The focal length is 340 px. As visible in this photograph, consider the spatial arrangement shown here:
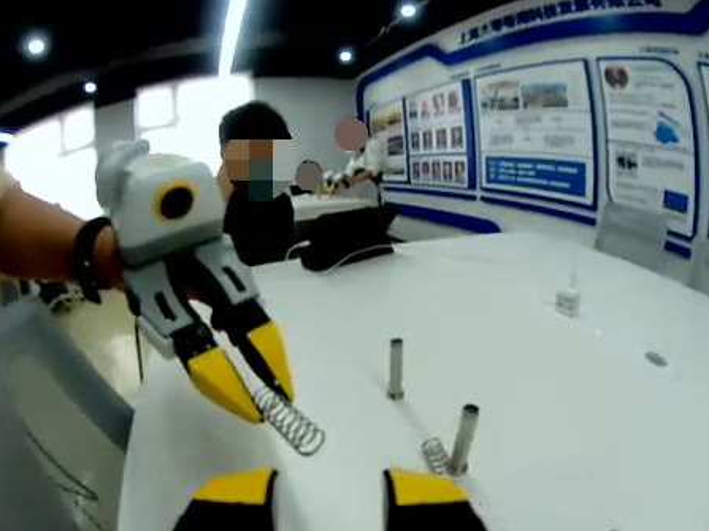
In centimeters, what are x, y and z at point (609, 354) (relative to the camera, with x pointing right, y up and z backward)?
(32.9, -9.7, -32.3)

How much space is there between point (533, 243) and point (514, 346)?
695 millimetres

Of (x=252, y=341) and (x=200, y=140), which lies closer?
(x=252, y=341)

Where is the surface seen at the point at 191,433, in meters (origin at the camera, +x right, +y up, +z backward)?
(-0.142, -0.143, -0.237)

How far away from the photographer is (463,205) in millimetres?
3076

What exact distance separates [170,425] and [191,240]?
177 mm

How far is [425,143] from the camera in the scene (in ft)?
11.184

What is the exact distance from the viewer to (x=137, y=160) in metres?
0.174

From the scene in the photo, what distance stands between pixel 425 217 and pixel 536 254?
2987 mm

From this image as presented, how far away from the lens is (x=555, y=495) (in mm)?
159

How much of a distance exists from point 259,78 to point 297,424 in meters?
5.027

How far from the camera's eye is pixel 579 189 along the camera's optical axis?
6.185 ft

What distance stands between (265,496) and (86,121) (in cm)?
535.4

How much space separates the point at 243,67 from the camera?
156.38 inches

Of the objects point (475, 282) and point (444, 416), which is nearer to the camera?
point (444, 416)

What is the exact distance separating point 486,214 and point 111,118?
190.16 inches

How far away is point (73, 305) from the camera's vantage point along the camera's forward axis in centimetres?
292.7

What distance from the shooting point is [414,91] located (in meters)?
3.383

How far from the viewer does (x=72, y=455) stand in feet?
3.183

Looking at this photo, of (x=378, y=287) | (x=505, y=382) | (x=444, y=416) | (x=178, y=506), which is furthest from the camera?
(x=378, y=287)

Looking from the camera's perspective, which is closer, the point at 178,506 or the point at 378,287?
the point at 178,506

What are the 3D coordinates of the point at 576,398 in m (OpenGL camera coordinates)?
(0.223, -0.120, -0.256)

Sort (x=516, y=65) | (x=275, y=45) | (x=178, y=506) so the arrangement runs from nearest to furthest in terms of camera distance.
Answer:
(x=178, y=506), (x=516, y=65), (x=275, y=45)
